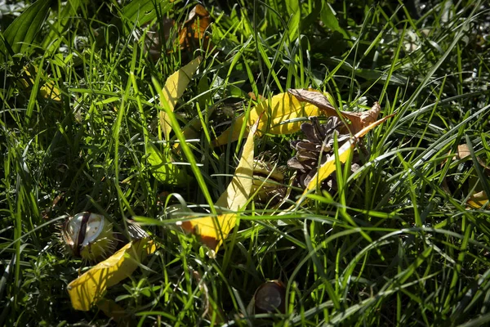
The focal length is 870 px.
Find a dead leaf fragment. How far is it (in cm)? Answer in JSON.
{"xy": [227, 201], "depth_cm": 76.1}
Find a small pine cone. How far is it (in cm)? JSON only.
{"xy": [317, 150], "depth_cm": 76.4}
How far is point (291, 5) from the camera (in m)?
0.99
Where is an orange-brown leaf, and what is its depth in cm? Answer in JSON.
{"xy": [331, 110], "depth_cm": 79.7}
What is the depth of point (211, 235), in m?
0.71
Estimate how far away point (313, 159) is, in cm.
76.5
